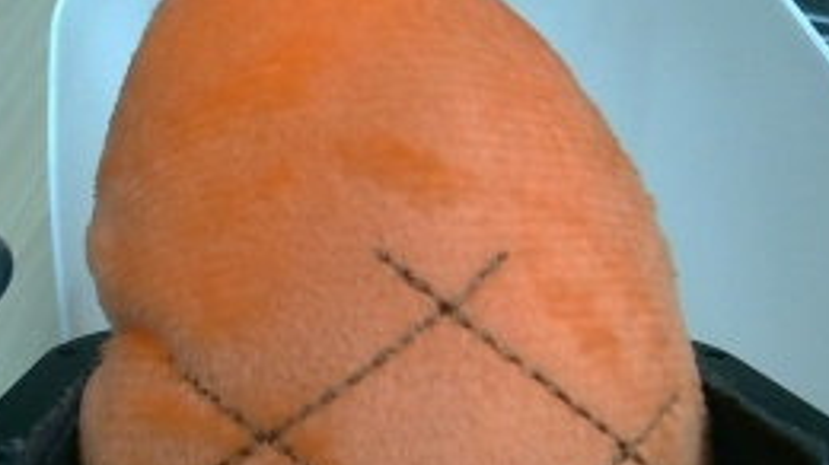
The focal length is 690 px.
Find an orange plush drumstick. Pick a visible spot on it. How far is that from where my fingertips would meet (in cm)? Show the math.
Where the fingertips would meet: pixel (378, 374), depth: about 11.4 cm
Orange plush drumstick: pixel (393, 361), depth: about 6.2 cm
Forward = object depth - fingertip depth = 6.2 - 11.4 = -5.2 cm
Right of the fingertips: about -0.3 cm
Down from the fingertips: about -0.4 cm
Straight-line distance = sqrt(forward^2 + right^2 + down^2) = sqrt((-5.2)^2 + (-0.3)^2 + (-0.4)^2) = 5.2 cm
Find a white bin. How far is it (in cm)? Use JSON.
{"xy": [821, 218], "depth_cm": 18.0}
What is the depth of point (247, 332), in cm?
6.3
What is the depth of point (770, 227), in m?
0.198
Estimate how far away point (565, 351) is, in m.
0.064
